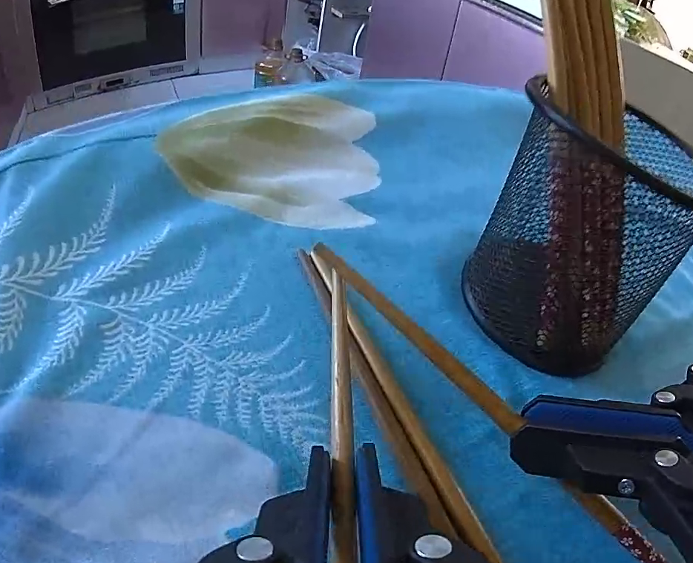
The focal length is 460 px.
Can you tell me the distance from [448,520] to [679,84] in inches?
39.65

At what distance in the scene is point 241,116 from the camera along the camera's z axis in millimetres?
253

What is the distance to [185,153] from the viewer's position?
0.747 feet

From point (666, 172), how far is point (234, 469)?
205 mm

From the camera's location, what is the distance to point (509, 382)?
0.167 metres

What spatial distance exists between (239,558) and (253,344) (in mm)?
98

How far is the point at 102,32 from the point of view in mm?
1706

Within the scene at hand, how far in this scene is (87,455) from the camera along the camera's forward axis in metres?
0.121

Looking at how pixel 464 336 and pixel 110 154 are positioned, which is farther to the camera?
pixel 110 154

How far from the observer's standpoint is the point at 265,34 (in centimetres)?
211.3

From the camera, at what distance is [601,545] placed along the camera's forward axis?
122mm

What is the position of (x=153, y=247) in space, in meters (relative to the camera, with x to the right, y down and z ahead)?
(-0.083, -0.017, 0.187)

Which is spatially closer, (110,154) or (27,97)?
(110,154)

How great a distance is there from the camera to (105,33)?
172.2 cm

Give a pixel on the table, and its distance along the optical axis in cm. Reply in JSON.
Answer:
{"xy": [73, 307], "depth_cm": 15.9}

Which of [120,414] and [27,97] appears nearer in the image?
[120,414]

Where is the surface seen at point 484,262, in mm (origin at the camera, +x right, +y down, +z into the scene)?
(58, -9, 186)

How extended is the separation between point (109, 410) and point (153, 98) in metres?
2.130
